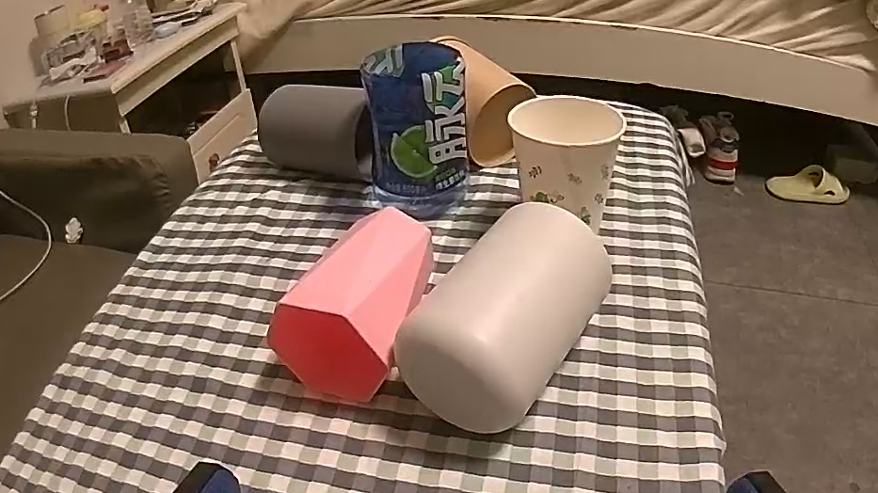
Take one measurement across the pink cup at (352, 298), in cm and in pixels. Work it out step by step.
True size ≈ 10.8 cm
Endpoints: (307, 389), (397, 210)
Apparent size = sqrt((397 - 307)^2 + (389 - 210)^2) = 200 px
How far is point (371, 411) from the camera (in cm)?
28.3
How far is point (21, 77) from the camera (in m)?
0.899
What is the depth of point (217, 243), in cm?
38.6
